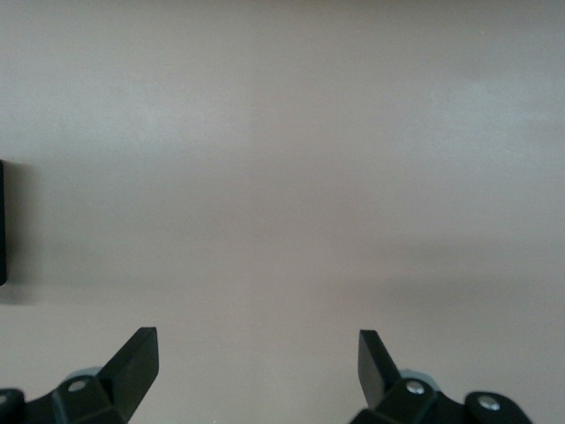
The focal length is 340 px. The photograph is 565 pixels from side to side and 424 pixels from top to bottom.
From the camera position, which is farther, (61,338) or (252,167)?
(61,338)

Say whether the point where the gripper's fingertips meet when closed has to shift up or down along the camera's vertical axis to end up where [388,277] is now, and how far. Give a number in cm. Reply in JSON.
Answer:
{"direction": "down", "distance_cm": 5.0}

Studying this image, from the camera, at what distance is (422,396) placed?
3.94 inches

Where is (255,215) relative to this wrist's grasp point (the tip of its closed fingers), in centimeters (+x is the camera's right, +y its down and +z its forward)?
(-3.8, -5.5, 41.2)

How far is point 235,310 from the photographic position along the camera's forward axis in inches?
23.44

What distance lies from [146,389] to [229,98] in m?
0.489

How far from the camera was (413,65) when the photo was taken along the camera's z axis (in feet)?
1.777

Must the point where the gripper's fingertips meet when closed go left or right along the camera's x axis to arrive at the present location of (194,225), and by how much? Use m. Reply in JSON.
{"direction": "left", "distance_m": 0.142}

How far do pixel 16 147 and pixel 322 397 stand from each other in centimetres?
68.5

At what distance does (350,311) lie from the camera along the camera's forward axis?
59.1cm

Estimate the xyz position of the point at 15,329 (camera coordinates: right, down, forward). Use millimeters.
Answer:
(-484, 208, 608)

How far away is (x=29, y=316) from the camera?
23.81 inches

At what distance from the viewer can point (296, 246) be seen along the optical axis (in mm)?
580

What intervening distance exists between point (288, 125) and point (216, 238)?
22.3 centimetres

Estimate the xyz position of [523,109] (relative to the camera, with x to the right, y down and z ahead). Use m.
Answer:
(0.385, -0.168, 0.546)

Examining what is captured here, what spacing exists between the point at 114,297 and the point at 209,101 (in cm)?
37.7

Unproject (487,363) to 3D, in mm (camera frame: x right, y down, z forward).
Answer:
(358, 265, 597)

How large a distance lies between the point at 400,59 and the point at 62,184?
1.958 ft

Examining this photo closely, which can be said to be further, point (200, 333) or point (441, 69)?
point (200, 333)

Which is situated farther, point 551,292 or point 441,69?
point 551,292

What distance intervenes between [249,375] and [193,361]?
0.337ft

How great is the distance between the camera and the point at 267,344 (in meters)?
0.602

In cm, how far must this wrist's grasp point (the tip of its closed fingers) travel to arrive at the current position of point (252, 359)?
48.7

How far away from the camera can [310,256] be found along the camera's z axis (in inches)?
22.91

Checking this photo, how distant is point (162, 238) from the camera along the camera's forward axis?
584 mm
